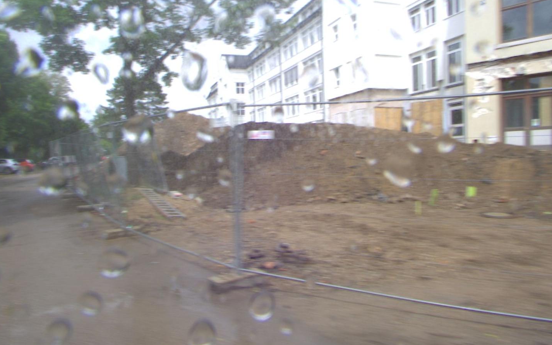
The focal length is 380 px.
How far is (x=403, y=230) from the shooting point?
6.82m

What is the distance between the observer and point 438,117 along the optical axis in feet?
96.2

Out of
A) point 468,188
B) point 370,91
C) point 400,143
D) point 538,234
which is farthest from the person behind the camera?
point 370,91

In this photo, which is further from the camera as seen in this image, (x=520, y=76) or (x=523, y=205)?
(x=520, y=76)

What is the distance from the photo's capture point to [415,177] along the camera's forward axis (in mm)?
11320

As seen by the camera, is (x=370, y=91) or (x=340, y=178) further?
(x=370, y=91)

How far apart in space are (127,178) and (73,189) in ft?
6.42

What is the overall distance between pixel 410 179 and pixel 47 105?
180 feet

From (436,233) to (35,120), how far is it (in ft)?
186

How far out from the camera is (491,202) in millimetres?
9463

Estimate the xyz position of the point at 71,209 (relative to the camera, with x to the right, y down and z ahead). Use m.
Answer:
(-5.33, 0.93, 9.74)

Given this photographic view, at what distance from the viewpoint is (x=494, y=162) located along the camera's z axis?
35.4ft

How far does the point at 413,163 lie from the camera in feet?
38.2

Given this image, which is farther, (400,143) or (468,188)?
(400,143)

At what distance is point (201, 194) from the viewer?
11.7 meters

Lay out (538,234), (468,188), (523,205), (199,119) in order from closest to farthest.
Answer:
(538,234), (523,205), (468,188), (199,119)

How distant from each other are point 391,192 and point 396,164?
1.36 meters

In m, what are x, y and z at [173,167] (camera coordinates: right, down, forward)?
(-4.20, -0.20, 15.43)

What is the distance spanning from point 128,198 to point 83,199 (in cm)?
256

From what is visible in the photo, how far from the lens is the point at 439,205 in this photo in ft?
30.2

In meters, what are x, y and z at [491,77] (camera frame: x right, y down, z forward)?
(10.97, -4.66, 19.61)

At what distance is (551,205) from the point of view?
8111 millimetres

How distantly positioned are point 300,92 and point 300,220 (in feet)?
148
